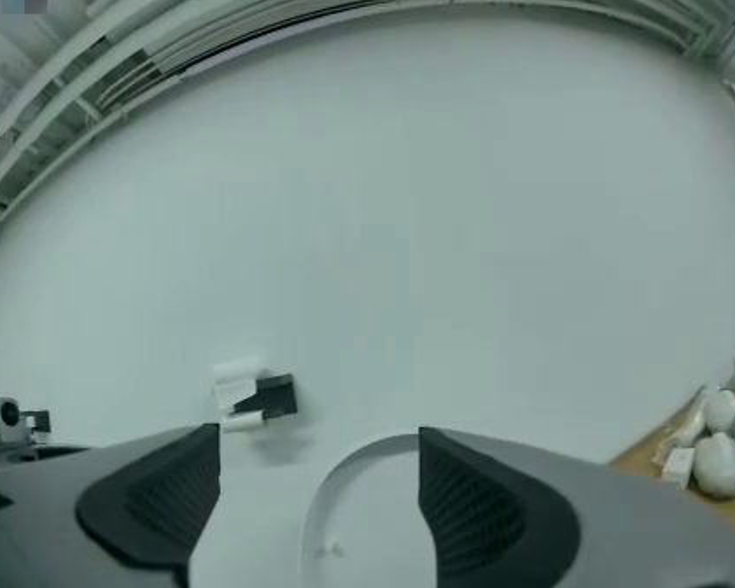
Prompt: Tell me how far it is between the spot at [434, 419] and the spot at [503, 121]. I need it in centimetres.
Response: 94.8 centimetres.

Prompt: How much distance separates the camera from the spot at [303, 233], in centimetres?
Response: 69.7 centimetres.

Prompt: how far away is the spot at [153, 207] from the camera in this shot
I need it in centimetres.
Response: 73.5 centimetres.

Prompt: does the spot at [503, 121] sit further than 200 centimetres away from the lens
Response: No.

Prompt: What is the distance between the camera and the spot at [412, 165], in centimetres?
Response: 74.6 centimetres.

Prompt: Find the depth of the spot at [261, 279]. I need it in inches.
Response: 26.3 inches.

